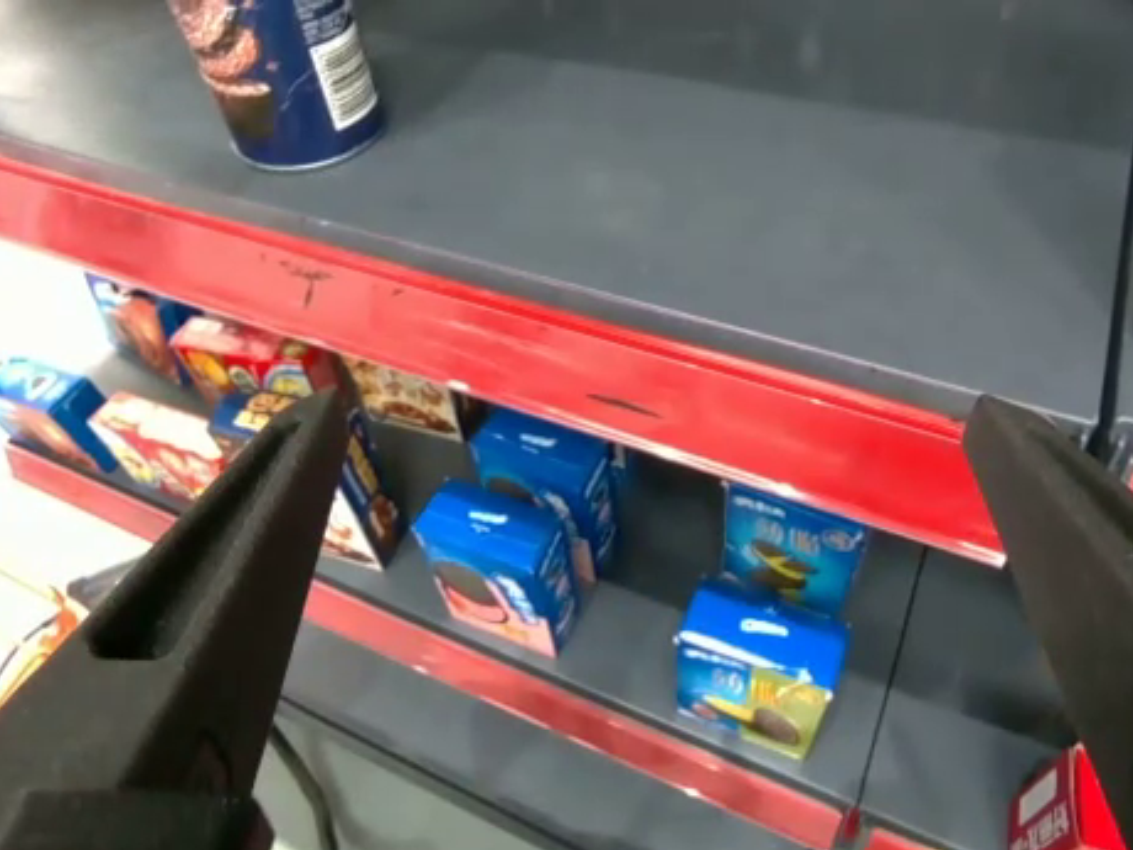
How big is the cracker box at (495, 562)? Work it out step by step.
Real size ≈ 12.8 cm
Endpoints: (413, 528), (577, 596)
Size in pixels = √((577 - 413)² + (596 - 528)²) = 178 px
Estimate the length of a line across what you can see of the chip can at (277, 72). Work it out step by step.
Real size ≈ 5.9 cm
Endpoints: (212, 93), (360, 48)
Size in pixels = √((360 - 212)² + (93 - 48)²) = 155 px
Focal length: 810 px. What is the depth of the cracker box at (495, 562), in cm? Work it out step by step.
Distance = focal length × real size / size in pixels = 810 × 12.8 / 178 = 58.2 cm
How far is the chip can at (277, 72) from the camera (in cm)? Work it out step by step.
Distance = focal length × real size / size in pixels = 810 × 5.9 / 155 = 30.8 cm
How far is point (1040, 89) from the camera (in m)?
0.326
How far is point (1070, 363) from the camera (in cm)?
24.1
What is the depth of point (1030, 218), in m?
0.280
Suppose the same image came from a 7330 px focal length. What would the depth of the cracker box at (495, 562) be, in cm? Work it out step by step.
Distance = focal length × real size / size in pixels = 7330 × 12.8 / 178 = 527.1 cm
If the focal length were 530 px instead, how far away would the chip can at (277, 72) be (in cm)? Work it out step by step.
Distance = focal length × real size / size in pixels = 530 × 5.9 / 155 = 20.2 cm
